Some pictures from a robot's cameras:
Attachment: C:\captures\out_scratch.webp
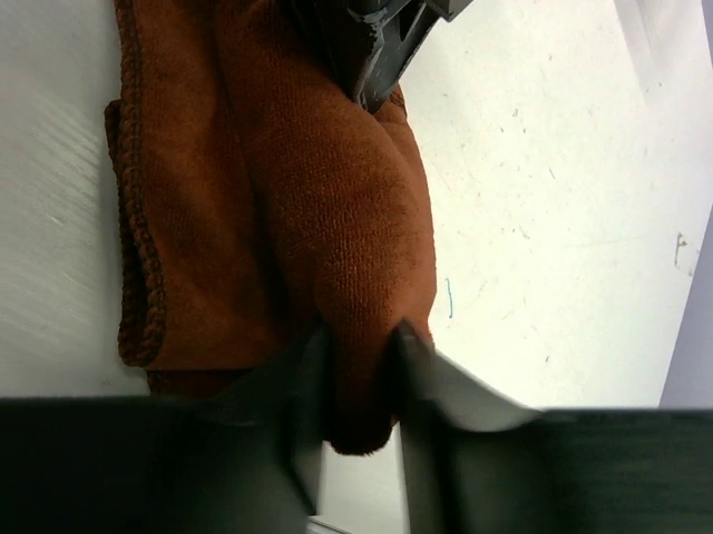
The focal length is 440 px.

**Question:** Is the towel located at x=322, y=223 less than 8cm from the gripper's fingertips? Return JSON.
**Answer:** {"estimate": true}

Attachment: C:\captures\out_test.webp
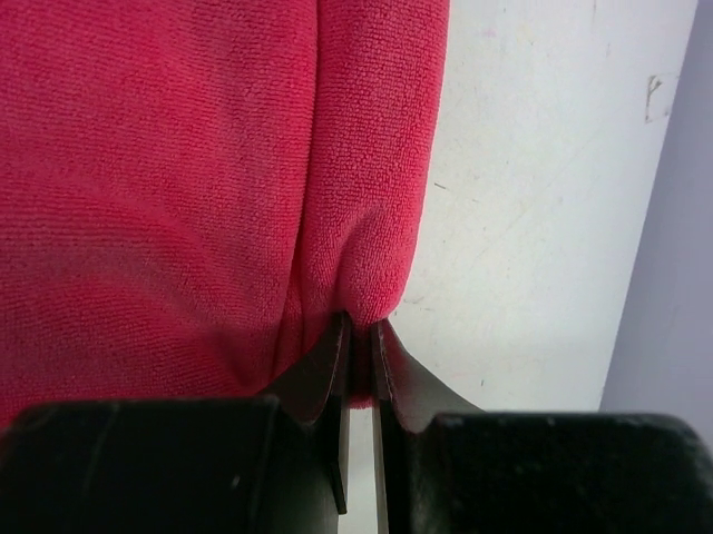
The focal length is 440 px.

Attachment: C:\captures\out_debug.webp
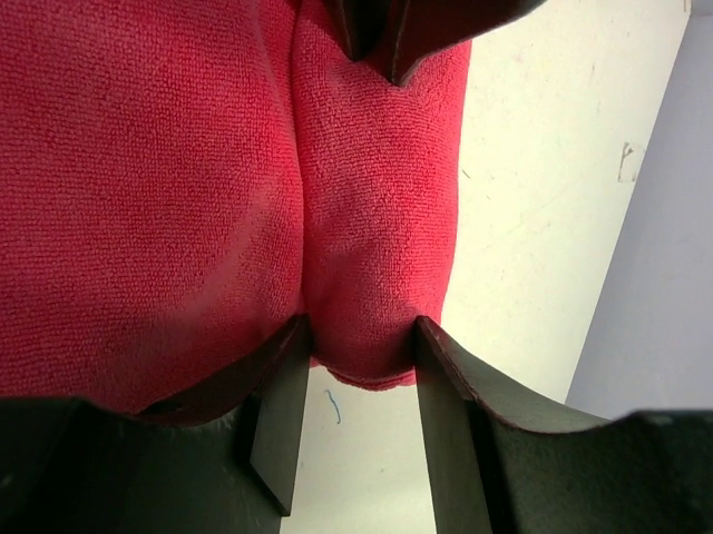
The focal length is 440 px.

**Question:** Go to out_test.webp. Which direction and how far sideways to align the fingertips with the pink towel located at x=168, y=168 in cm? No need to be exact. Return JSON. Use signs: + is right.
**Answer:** {"right_cm": -5}

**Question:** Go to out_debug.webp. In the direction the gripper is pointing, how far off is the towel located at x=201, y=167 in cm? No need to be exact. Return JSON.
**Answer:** {"estimate_cm": 1}

